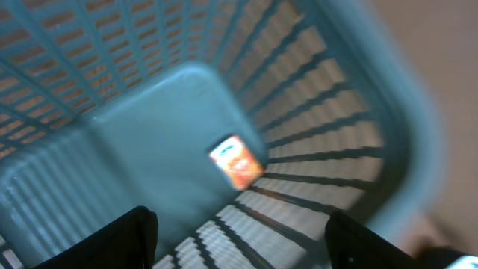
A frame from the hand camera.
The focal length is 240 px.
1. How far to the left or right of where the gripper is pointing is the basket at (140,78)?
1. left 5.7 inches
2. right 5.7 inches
1
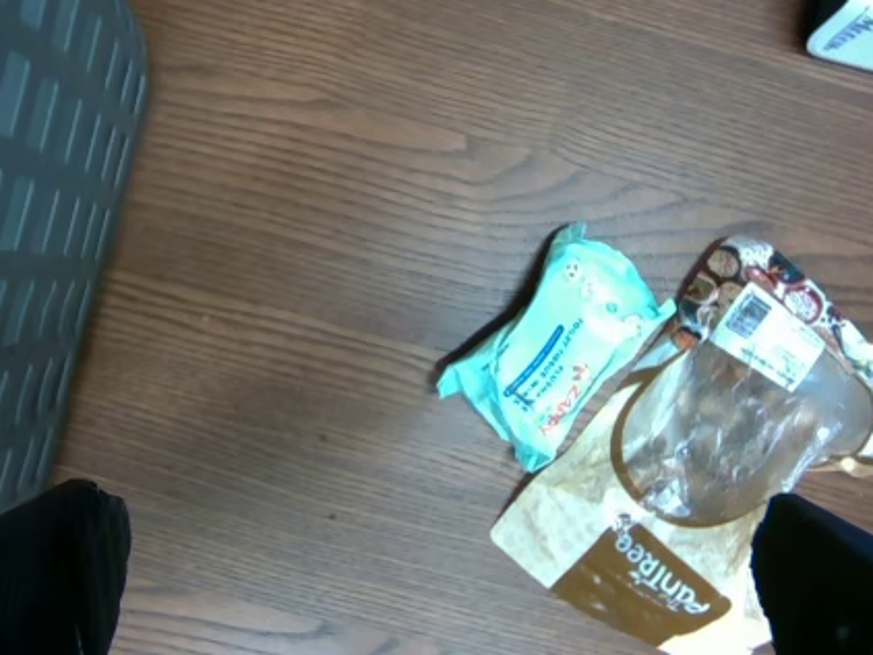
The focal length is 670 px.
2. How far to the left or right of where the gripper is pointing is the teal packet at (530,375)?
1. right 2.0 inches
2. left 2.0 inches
1
